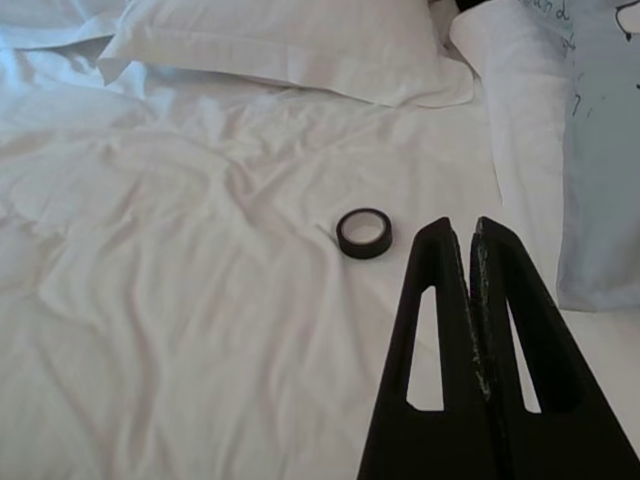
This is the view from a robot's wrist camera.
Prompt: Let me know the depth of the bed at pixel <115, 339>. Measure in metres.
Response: Looks like 0.523 m.

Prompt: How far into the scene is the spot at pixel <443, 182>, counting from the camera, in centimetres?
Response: Estimated at 65.4 cm.

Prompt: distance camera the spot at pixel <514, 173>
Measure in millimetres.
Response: Maybe 589 mm.

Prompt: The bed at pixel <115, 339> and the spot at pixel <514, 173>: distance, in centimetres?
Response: Roughly 40.4 cm in a straight line.

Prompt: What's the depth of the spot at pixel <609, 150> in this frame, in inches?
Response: It's 15.2 in away.

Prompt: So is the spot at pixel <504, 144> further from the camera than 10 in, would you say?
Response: yes

